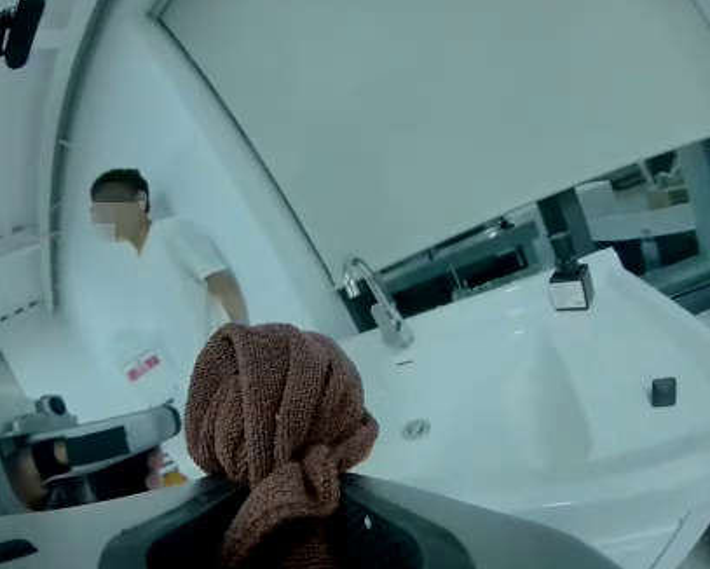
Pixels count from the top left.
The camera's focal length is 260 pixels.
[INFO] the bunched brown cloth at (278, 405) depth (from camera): 78 mm
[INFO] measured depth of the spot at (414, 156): 738 mm
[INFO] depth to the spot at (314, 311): 829 mm
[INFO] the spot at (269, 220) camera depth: 825 mm
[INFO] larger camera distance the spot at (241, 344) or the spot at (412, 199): The spot at (412, 199)
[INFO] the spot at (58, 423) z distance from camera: 111 mm
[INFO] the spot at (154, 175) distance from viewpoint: 879 mm
